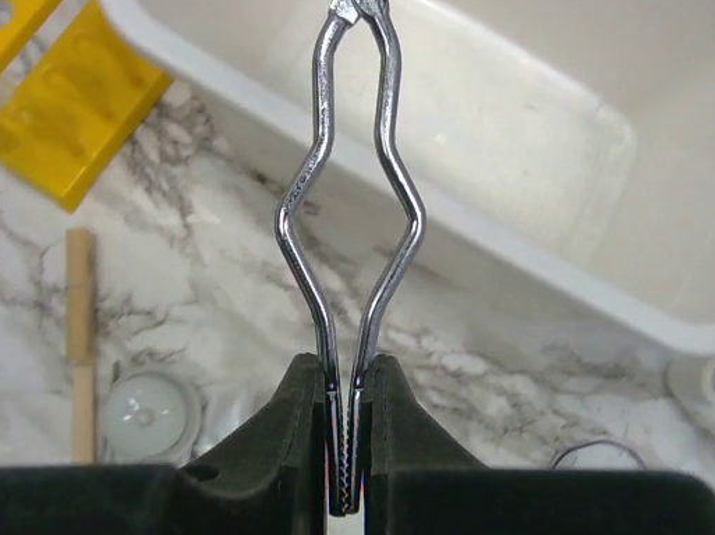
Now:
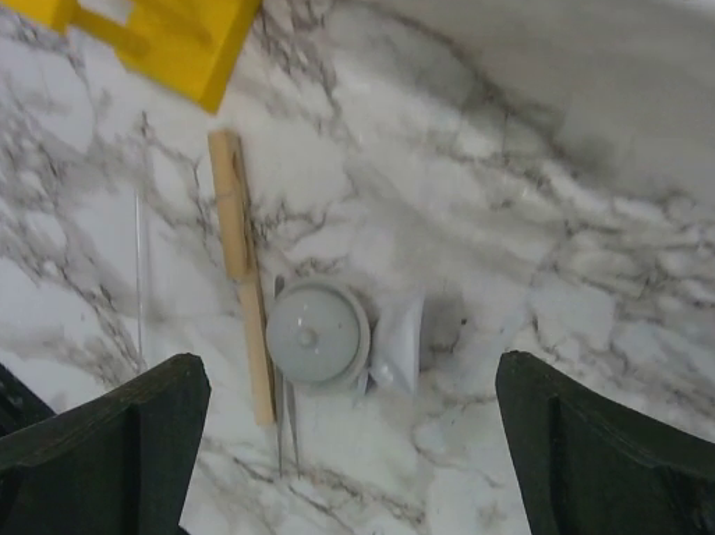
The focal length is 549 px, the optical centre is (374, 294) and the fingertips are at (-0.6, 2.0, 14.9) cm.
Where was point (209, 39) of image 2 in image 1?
[82, 153]
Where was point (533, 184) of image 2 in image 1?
[335, 312]
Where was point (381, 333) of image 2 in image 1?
[208, 417]
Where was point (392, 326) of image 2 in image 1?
[219, 411]
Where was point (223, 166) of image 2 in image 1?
[78, 261]
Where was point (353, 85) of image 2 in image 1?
[205, 215]
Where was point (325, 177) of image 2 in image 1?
[171, 283]
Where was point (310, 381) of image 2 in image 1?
[140, 455]
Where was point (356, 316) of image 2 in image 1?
[186, 402]
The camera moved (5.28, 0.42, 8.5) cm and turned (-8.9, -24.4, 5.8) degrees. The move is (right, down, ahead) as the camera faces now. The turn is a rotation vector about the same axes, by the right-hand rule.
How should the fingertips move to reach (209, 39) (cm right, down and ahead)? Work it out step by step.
Same point in image 1: (82, 153)
Lens distortion: small
Without the rotation = (82, 153) rotated by (8.9, 24.4, -5.8) degrees = (317, 98)
Disparity in x = 317 - 209 = 108 px
Pixels from centre = 317 - 374 = -57 px
Depth = (focal length · move right - pixels from centre · move ahead) / disparity = (549 · 5.28 - (-57) · 8.5) / 108 = (2898.72 - (-484.5)) / 108 = 3383.22 / 108 = 31.3 cm
Right of the camera ≈ -9.5 cm
Down from the camera ≈ -14.7 cm
From the fingertips = (right, down, depth) - fingertips = (-9.5, -14.7, 31.3) - (-0.6, 2.0, 14.9) = (-8.9, -16.7, 16.4) cm
Is that point where the fingertips would close? no
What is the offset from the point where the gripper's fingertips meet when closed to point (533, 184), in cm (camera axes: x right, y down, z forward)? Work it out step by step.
Same point in image 1: (335, 312)
Lens distortion: small
Without the rotation = (335, 312) rotated by (8.9, 24.4, -5.8) degrees = (576, 215)
Disparity in x = 576 - 533 = 43 px
Pixels from centre = 576 - 374 = 202 px
Depth = (focal length · move right - pixels from centre · move ahead) / disparity = (549 · 5.28 - 202 · 8.5) / 43 = (2898.72 - 1717) / 43 = 1181.72 / 43 = 27.5 cm
Right of the camera = (x - centre x) · depth / focal length = (533 - 374) · 27.5 / 549 = 8.0 cm
Down from the camera = (y - centre y) · depth / focal length = (184 - 294) · 27.5 / 549 = -5.5 cm
From the fingertips = (right, down, depth) - fingertips = (8.0, -5.5, 27.5) - (-0.6, 2.0, 14.9) = (8.6, -7.5, 12.6) cm
Is that point where the fingertips would close? no
